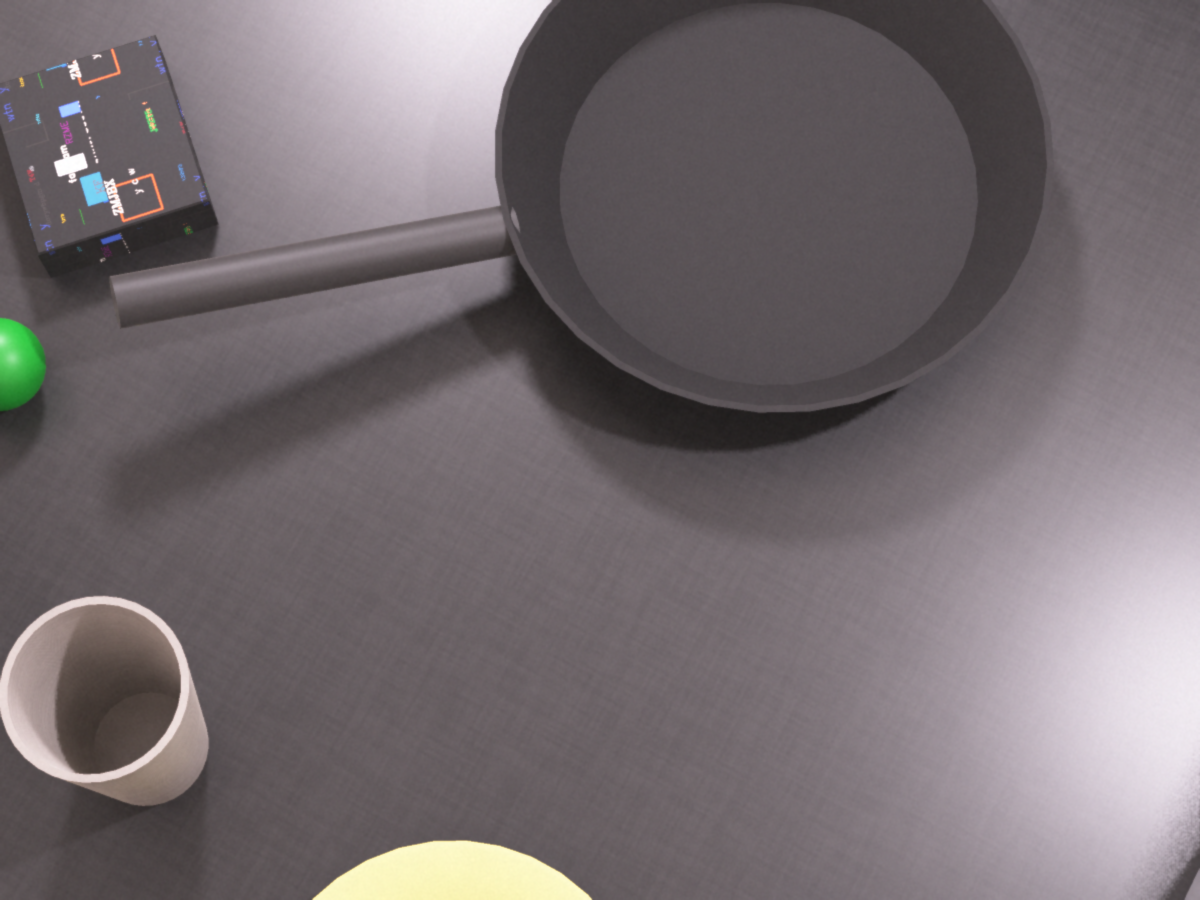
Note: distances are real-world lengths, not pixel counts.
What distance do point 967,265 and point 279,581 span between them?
0.33m

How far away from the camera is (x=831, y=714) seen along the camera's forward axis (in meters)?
1.01

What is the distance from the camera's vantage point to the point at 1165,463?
3.437 ft

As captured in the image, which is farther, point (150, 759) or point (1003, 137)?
point (1003, 137)

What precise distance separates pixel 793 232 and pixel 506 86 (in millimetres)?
142

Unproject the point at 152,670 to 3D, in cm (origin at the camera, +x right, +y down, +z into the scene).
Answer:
(-18.1, 8.9, 98.8)

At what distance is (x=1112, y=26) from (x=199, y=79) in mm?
417

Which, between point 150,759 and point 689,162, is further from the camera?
point 689,162

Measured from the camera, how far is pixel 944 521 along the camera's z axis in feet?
3.41

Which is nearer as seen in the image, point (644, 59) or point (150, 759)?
point (150, 759)

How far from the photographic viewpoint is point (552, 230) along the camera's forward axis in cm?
107.0

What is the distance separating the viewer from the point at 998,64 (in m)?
1.07

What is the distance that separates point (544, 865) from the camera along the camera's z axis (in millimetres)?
978

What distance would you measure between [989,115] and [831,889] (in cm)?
34.7

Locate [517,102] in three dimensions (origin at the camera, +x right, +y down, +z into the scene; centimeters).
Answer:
(-3.6, -15.1, 106.2)

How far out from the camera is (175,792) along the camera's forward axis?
996 mm

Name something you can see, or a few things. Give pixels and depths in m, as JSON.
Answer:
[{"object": "cup", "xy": [105, 701], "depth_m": 1.006}, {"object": "pan", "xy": [729, 195], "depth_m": 1.085}]

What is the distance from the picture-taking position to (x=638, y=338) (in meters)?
1.06
